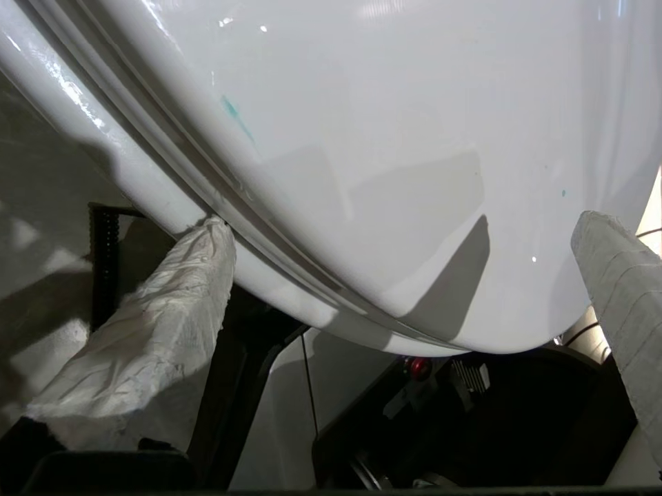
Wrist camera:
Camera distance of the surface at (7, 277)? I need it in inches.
18.0 inches
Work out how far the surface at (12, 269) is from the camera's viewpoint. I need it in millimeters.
458 millimeters
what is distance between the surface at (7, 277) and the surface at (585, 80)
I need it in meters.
0.514 meters
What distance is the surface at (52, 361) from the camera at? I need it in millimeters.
487 millimeters
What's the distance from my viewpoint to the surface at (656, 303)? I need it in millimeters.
86 millimeters
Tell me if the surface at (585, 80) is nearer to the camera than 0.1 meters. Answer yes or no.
No
